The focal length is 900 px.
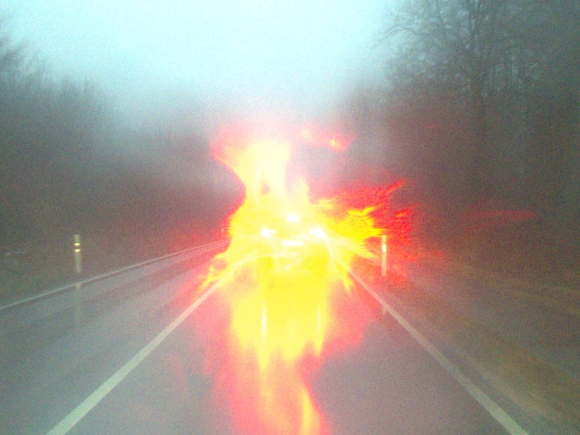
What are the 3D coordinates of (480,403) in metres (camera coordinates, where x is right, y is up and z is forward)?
(1.60, -1.49, 7.52)

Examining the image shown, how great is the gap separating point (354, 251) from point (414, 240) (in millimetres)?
3288

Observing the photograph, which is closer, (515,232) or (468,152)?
(515,232)

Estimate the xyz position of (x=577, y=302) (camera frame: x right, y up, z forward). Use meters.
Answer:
(6.17, -1.74, 19.17)

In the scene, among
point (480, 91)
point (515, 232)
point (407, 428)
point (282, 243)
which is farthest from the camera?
point (480, 91)

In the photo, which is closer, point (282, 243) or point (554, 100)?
point (282, 243)

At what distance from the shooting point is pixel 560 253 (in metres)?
32.8

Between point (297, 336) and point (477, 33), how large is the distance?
9.15 m

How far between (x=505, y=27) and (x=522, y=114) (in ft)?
41.7

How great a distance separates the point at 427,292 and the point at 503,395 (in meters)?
9.73

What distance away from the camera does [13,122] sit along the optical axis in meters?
33.2

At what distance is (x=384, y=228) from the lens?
24.1 metres

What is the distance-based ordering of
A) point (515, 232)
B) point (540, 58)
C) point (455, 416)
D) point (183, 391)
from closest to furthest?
1. point (455, 416)
2. point (183, 391)
3. point (540, 58)
4. point (515, 232)

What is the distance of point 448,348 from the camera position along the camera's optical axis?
10121 mm

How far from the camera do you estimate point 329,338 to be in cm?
2129

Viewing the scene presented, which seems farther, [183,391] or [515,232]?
[515,232]

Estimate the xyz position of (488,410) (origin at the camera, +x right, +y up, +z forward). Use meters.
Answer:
(1.63, -1.51, 7.36)

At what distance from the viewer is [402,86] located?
42.8m

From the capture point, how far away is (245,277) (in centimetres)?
2124

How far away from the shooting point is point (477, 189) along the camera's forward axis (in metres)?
43.5

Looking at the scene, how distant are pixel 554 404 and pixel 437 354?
2.69 m

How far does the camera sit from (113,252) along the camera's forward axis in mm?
24613

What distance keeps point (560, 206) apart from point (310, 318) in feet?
49.0
